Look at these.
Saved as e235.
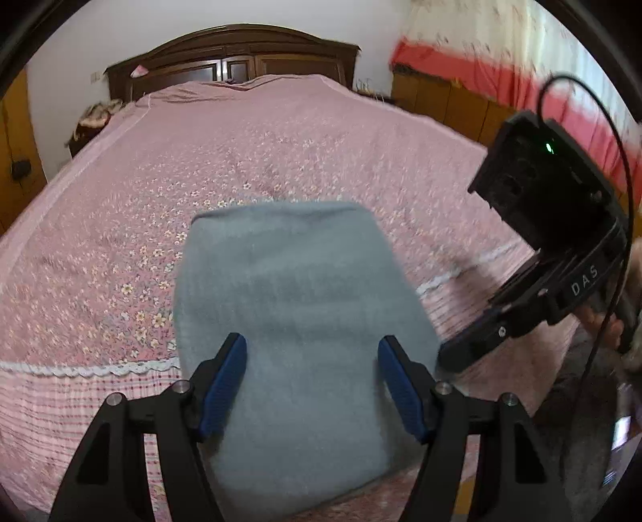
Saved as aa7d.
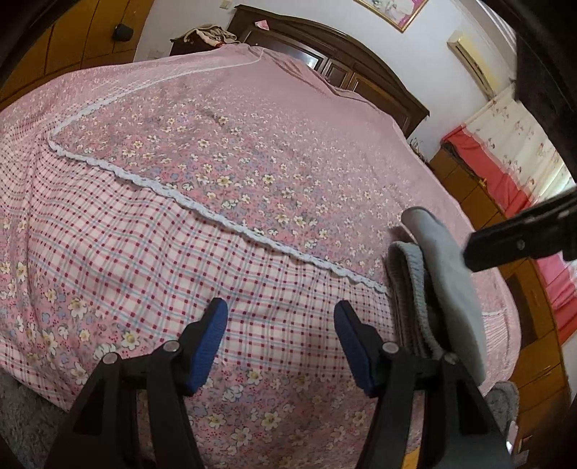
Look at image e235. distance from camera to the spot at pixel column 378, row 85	2214 millimetres
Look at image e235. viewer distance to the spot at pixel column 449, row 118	1699 millimetres
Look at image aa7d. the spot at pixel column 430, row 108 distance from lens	1955 millimetres
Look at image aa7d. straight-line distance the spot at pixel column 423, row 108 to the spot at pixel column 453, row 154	754 millimetres
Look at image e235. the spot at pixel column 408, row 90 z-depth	2070 millimetres
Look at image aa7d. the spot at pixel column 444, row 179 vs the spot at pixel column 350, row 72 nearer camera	The spot at pixel column 350, row 72
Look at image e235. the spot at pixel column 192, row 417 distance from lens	66 millimetres
